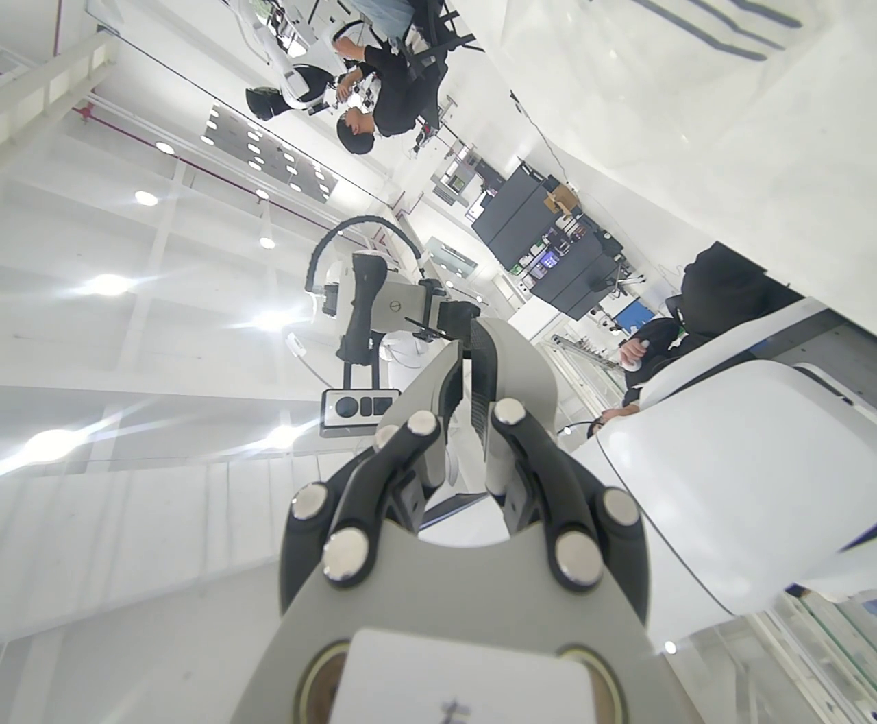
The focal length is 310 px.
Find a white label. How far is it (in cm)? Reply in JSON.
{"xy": [397, 677], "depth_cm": 4.5}
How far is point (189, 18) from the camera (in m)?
4.21
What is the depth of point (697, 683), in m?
3.10
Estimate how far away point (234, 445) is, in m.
3.99
